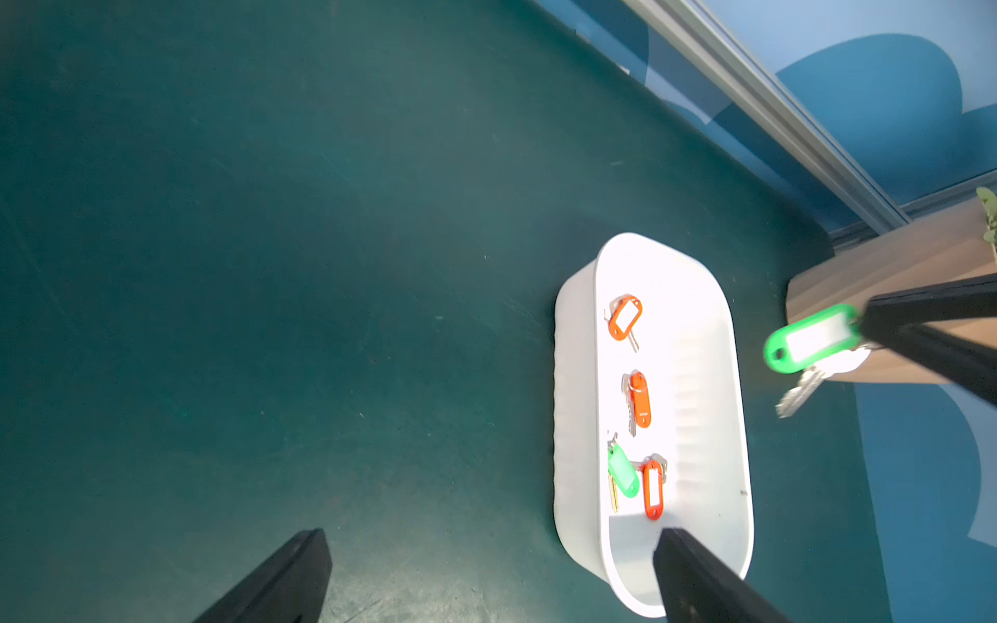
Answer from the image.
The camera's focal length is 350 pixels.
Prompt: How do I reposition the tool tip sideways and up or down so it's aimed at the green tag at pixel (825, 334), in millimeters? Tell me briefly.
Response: Move 156 mm to the right and 12 mm up.

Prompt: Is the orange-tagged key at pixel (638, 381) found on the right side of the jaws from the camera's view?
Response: yes

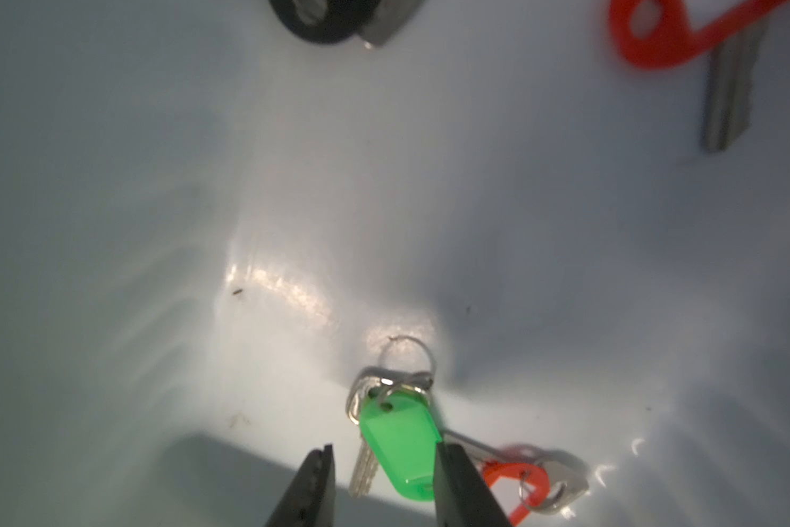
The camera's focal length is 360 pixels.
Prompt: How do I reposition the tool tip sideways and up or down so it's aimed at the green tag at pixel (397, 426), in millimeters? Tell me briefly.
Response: Move 6 mm to the right and 6 mm up.

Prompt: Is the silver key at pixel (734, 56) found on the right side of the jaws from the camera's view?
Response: yes

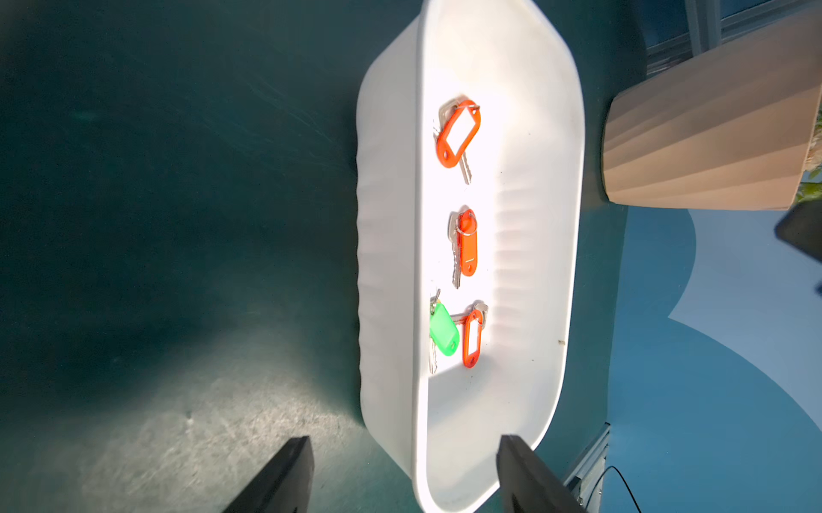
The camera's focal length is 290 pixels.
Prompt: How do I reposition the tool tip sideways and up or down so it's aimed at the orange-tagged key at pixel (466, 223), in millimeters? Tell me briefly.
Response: Move 44 mm to the right and 21 mm up.

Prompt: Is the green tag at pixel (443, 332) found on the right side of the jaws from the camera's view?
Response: yes

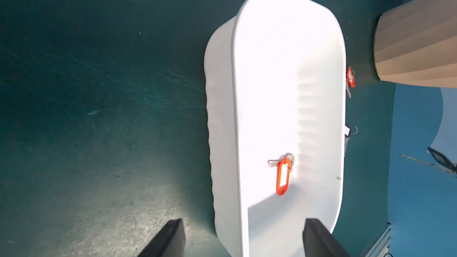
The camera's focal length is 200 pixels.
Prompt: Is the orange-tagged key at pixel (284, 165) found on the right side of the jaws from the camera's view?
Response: yes

